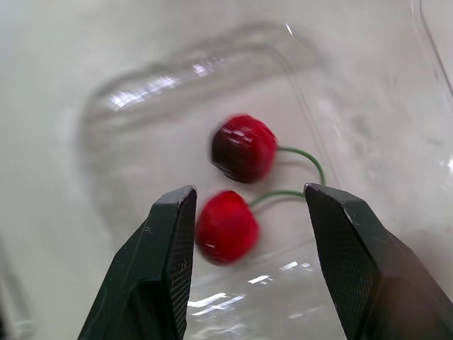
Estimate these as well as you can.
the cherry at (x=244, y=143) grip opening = 32 mm
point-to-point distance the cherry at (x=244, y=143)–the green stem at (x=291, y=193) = 36 mm
